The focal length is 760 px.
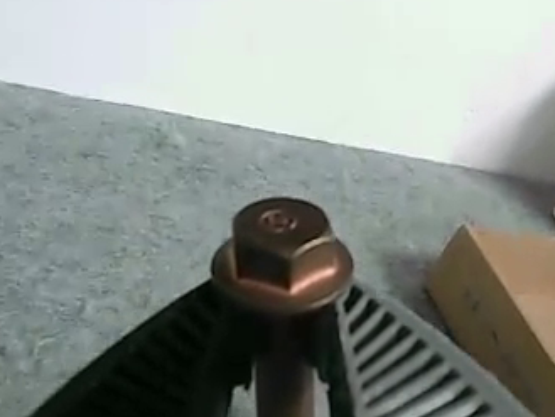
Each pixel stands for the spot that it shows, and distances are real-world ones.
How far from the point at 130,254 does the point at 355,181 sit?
0.688 ft

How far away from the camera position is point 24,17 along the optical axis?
1.499ft

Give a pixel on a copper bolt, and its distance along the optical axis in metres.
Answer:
[284,318], 0.115 metres

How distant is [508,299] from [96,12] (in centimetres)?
29.6

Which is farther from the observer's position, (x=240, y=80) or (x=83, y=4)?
(x=240, y=80)

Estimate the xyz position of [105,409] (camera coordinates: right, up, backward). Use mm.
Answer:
(-21, -25, -98)

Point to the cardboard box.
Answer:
(511, 267)

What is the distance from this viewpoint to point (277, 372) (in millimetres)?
121

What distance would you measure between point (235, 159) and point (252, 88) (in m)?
0.059

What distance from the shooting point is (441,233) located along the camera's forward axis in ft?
1.795

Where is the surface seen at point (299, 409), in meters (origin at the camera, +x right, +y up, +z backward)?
(0.004, -0.033, -0.126)

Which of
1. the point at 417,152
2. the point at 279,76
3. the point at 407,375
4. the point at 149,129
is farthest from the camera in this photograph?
the point at 417,152

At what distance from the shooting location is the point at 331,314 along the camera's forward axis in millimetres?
116

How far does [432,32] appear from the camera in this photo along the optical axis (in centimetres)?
55.6

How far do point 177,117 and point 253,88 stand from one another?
0.192ft

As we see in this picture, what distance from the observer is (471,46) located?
0.575m

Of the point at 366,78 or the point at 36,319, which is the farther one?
the point at 366,78

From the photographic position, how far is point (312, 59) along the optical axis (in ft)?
1.766

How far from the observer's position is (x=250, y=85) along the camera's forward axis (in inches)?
21.10
